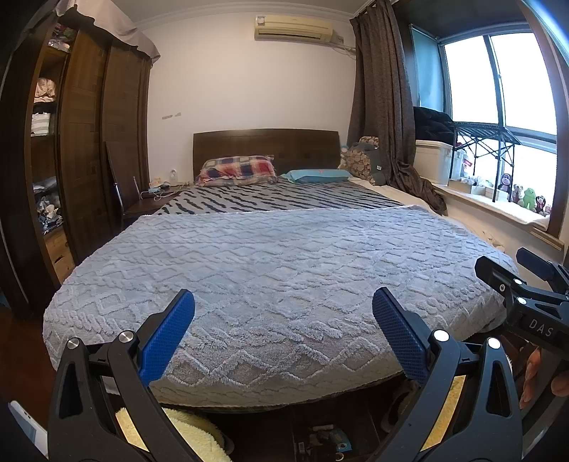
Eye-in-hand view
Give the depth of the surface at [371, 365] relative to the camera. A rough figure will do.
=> I'd estimate 13 in.
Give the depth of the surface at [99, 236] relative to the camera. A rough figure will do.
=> I'd estimate 47 in.
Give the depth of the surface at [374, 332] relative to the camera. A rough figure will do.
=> I'd estimate 13 in.
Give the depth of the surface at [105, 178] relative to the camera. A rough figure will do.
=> I'd estimate 47 in.
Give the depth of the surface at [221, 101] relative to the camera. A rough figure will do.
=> I'd estimate 73 in.
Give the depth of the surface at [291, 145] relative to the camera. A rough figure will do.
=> I'd estimate 81 in.
